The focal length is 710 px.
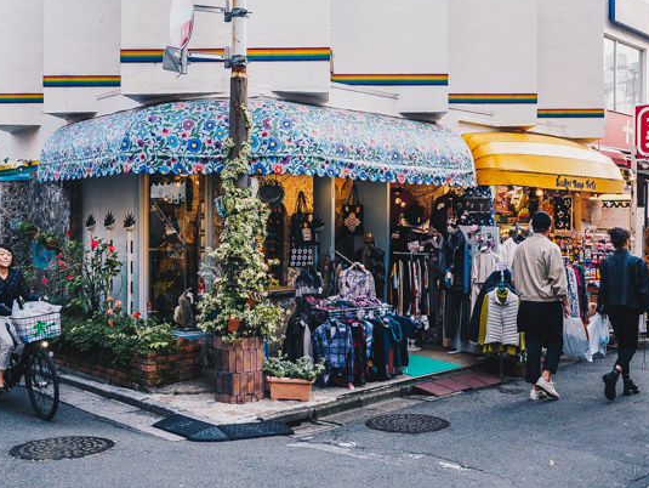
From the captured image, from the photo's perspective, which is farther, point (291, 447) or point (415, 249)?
point (415, 249)

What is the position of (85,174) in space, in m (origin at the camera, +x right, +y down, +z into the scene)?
(-3.26, -0.95, 9.55)

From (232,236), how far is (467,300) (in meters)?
4.26

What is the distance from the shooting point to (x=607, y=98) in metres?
17.1

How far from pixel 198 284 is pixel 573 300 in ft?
19.2

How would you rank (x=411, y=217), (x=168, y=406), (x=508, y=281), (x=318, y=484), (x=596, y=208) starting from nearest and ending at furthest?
1. (x=318, y=484)
2. (x=168, y=406)
3. (x=508, y=281)
4. (x=411, y=217)
5. (x=596, y=208)

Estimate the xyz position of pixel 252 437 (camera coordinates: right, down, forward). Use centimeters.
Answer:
(-72, 194, 712)

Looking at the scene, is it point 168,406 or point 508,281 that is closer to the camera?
point 168,406

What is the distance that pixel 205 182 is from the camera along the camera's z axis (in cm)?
1002

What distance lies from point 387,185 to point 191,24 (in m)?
4.78

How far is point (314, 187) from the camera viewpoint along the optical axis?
11373 mm

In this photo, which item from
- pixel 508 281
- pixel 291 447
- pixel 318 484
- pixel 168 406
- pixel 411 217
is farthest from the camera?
pixel 411 217

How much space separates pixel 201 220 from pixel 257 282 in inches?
85.1

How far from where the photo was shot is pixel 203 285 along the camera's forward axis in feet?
32.8

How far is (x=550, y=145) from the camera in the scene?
12.2 m

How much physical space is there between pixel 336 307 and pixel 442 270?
2465 mm

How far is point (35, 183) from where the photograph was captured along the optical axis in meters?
11.9

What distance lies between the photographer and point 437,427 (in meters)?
7.51

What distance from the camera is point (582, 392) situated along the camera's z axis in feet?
30.1

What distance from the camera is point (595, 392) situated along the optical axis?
915cm

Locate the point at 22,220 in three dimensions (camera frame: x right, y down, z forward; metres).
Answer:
(-5.18, -0.41, 12.02)

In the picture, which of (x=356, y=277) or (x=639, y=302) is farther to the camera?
(x=356, y=277)

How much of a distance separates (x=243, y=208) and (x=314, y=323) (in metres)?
1.86
